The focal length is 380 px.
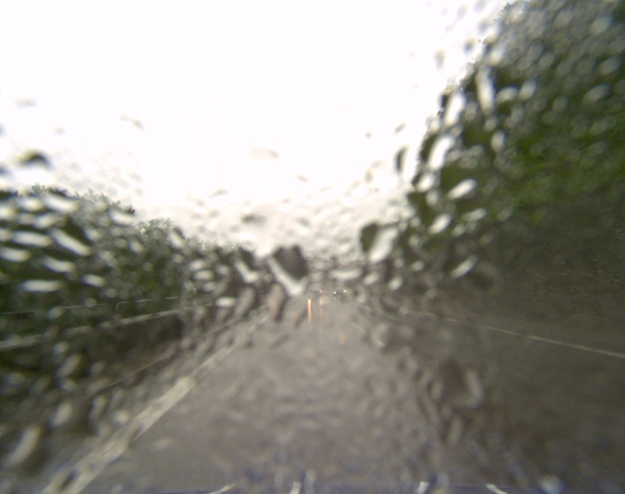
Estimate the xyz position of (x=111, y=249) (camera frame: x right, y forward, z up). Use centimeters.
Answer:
(-1663, 3051, -27)

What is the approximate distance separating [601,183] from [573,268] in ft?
10.3

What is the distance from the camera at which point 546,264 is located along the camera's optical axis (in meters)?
12.6

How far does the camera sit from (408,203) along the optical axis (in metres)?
73.9

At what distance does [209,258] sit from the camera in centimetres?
7533

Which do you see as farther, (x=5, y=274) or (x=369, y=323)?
(x=5, y=274)

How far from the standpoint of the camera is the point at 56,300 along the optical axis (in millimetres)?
21056

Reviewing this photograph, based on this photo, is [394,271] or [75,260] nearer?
[75,260]

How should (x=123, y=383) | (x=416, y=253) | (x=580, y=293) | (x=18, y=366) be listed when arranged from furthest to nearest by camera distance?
(x=416, y=253) > (x=580, y=293) > (x=123, y=383) > (x=18, y=366)

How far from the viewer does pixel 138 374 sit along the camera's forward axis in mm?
6418

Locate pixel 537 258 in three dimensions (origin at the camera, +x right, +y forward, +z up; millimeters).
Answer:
(7648, 13283, -458)

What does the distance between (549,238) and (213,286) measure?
4949cm

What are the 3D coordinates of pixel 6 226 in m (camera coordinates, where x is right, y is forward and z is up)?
(-18.52, 22.34, 1.16)

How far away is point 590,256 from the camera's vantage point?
10.9m

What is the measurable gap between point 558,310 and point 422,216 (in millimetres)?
32478

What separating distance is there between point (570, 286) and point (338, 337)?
6.88 meters

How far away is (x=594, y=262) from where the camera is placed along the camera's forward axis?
10.7 metres

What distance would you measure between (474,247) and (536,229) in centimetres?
495

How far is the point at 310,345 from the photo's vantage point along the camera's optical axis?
10.3 metres

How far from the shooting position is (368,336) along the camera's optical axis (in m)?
12.0

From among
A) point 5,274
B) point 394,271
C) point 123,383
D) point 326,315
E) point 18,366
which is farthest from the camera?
point 394,271

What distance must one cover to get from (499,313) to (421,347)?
22.1ft

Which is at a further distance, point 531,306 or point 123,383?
point 531,306
